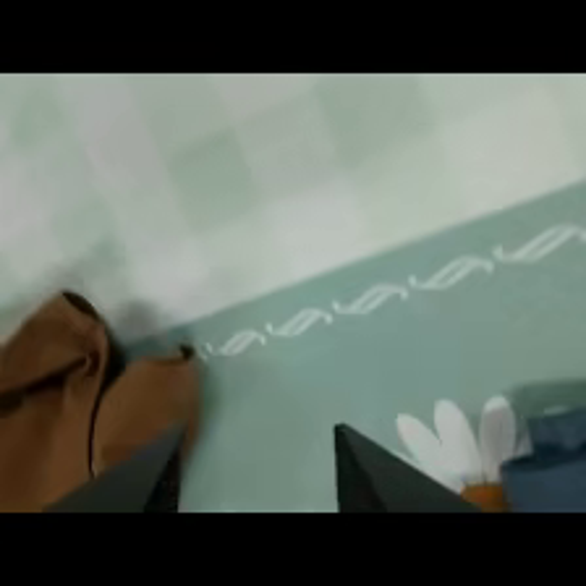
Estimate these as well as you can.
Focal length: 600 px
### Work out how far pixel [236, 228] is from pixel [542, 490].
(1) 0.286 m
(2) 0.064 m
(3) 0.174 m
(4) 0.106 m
3

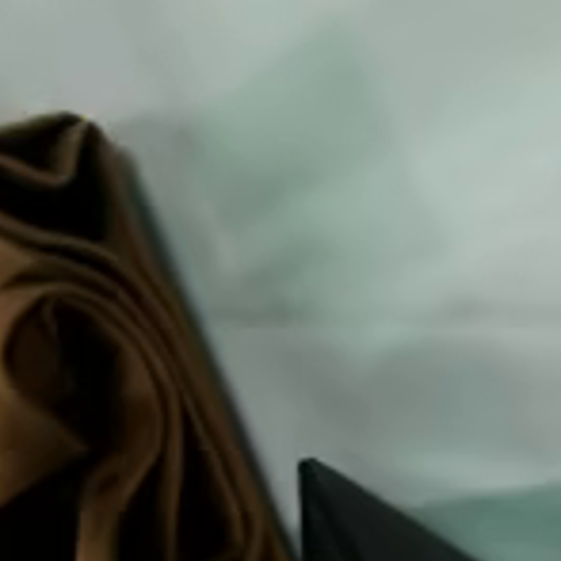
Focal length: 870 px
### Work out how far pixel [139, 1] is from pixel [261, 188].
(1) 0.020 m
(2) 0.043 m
2

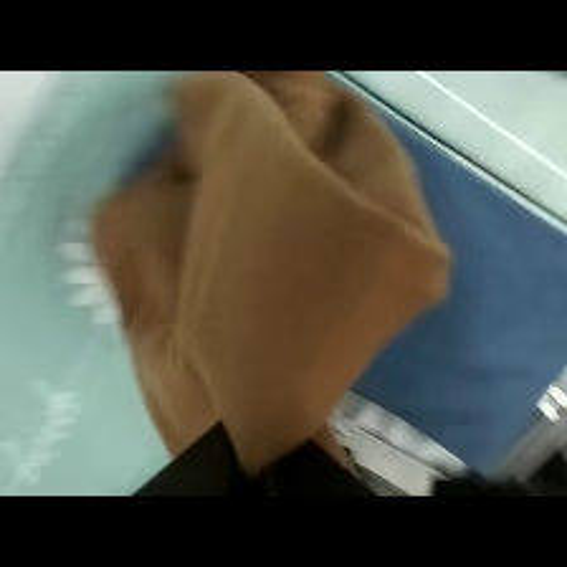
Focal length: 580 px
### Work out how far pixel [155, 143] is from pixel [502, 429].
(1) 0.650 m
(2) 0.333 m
2

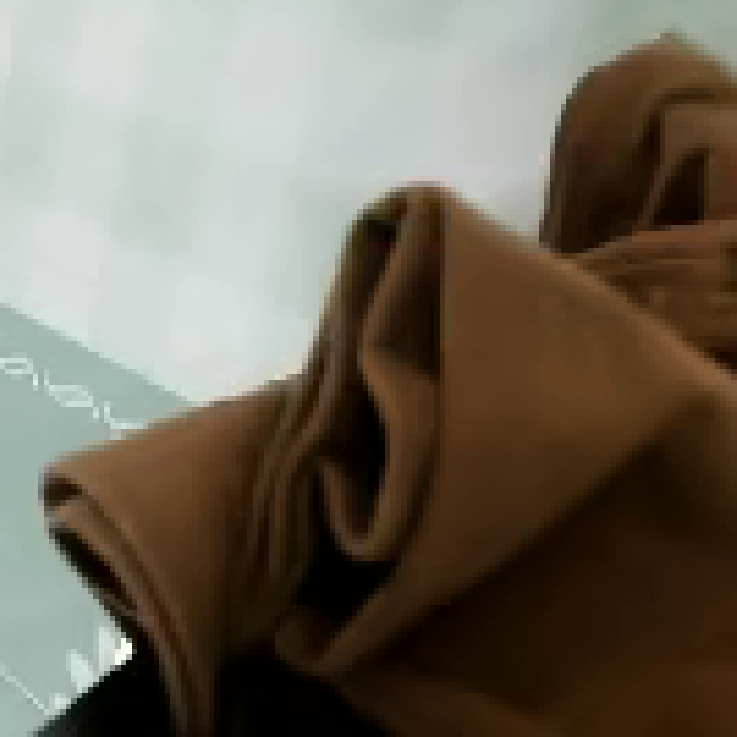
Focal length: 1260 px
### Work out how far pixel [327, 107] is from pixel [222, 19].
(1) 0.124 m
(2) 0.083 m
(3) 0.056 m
3

